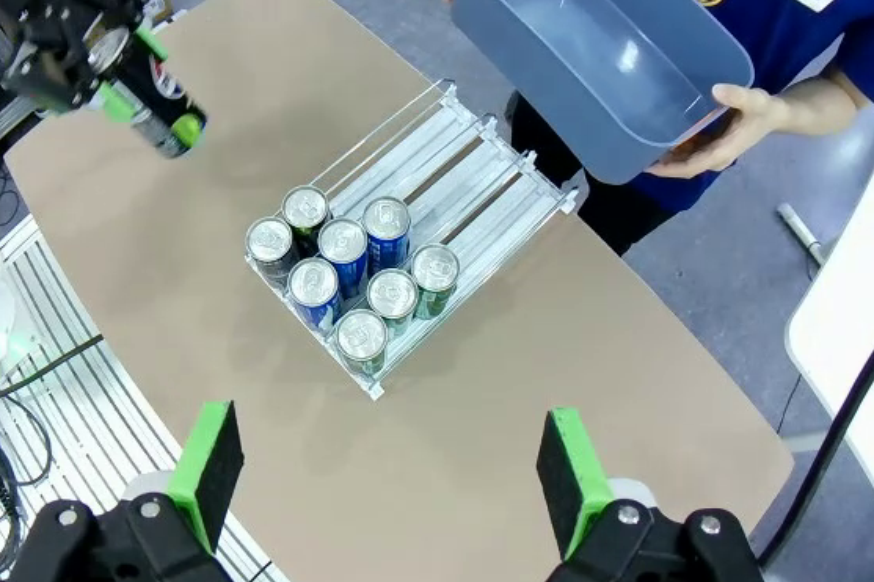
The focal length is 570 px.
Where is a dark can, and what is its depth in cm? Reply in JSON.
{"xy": [386, 215], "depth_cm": 59.6}
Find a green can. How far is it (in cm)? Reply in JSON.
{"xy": [435, 267], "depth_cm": 57.8}
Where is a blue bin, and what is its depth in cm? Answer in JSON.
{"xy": [586, 24], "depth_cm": 56.5}
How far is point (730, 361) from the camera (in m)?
1.59
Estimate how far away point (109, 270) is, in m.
0.73
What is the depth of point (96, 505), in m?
0.74
